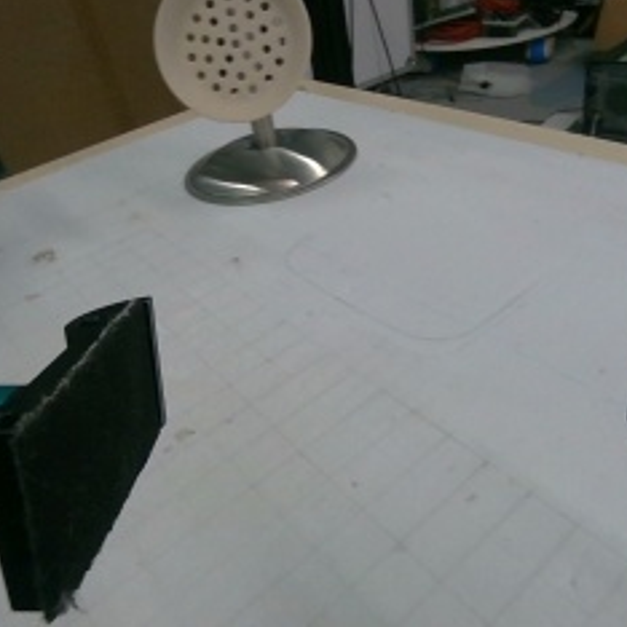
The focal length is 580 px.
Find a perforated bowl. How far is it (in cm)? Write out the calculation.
Location: (234, 28)
Edges: (156, 52), (309, 52)
Size in the image = 309 - 156 = 153 px
Physical size ≈ 11.3 cm
Distance = focal length · physical size / size in the image = 580 · 11.3 / 153 = 42.8 cm
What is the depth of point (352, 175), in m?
0.46
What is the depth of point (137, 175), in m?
0.53
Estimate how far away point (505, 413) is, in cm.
24.1
